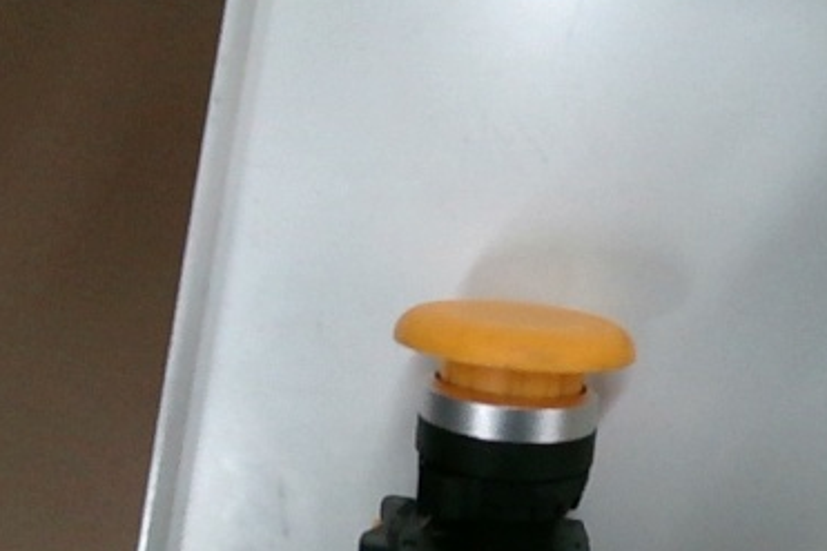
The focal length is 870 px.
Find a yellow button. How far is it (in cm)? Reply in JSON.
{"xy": [509, 351], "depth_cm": 13.0}
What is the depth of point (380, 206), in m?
0.16
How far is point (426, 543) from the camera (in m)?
0.14
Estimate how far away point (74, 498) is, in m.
0.41
